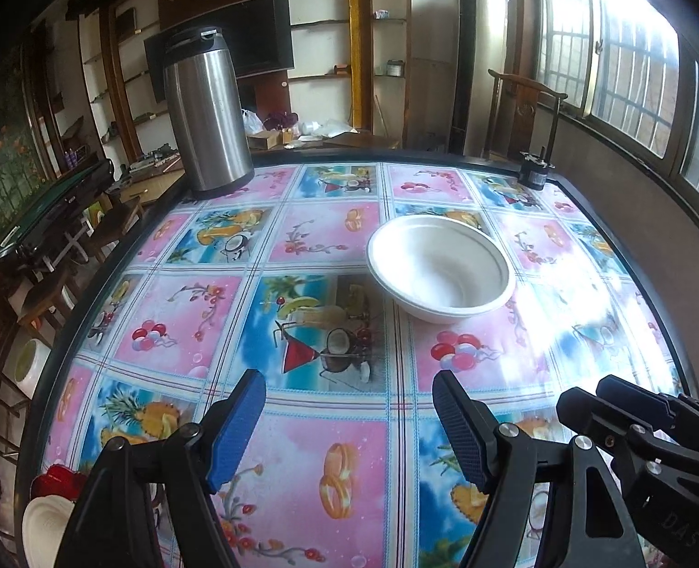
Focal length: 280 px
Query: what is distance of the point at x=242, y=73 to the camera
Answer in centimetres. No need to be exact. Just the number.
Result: 158
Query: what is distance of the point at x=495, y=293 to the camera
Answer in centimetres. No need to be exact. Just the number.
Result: 21
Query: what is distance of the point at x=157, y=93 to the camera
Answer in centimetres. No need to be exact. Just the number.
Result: 153
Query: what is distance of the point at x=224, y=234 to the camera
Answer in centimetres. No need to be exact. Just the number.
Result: 34
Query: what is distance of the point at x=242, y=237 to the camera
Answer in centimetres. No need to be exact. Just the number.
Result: 34
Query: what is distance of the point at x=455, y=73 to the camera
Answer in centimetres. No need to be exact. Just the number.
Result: 142
